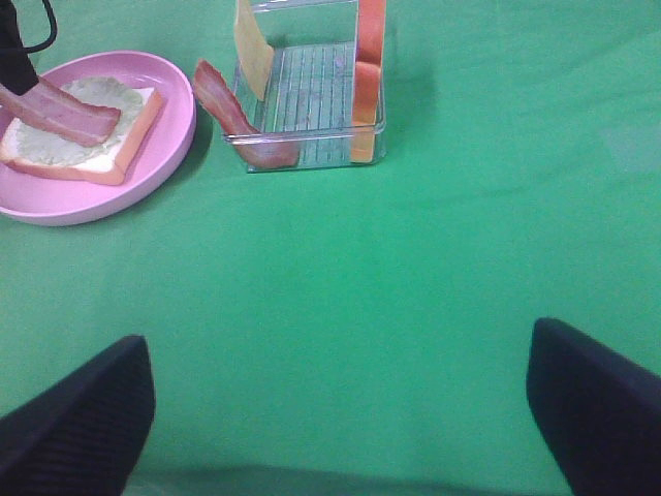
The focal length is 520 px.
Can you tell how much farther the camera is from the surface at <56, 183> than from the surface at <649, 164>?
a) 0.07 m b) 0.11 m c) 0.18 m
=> a)
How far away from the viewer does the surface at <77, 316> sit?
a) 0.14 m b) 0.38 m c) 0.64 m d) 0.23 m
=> b)
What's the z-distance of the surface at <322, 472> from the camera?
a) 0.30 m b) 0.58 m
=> a)
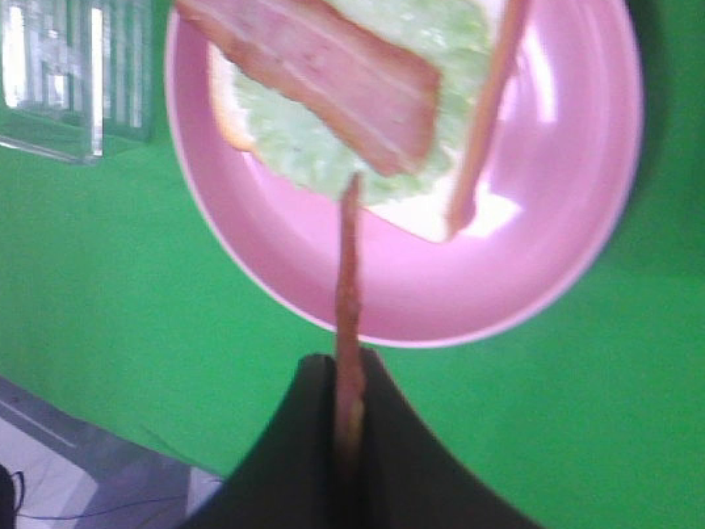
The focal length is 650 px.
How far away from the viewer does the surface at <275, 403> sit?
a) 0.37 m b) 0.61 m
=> a)
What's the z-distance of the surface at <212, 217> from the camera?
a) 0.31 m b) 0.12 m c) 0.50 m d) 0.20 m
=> a)
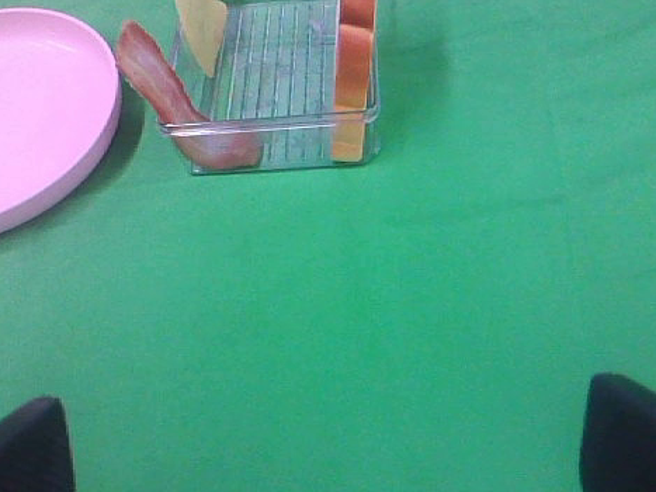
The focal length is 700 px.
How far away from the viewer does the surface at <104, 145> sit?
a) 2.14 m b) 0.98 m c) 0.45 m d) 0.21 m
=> c)
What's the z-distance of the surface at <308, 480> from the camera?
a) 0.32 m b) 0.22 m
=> a)
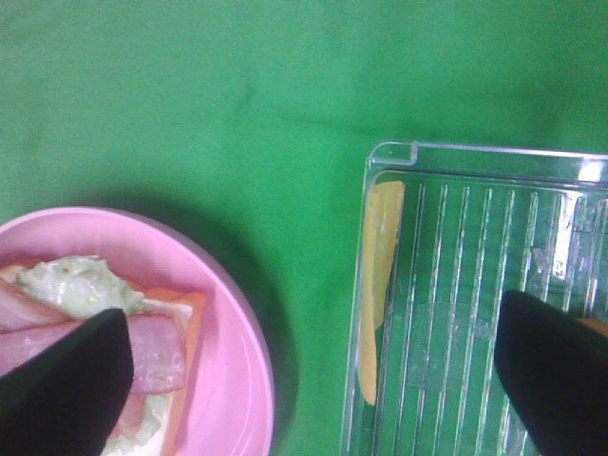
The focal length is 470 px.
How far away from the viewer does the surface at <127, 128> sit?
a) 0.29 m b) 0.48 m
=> a)
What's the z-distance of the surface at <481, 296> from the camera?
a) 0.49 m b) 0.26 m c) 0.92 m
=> b)
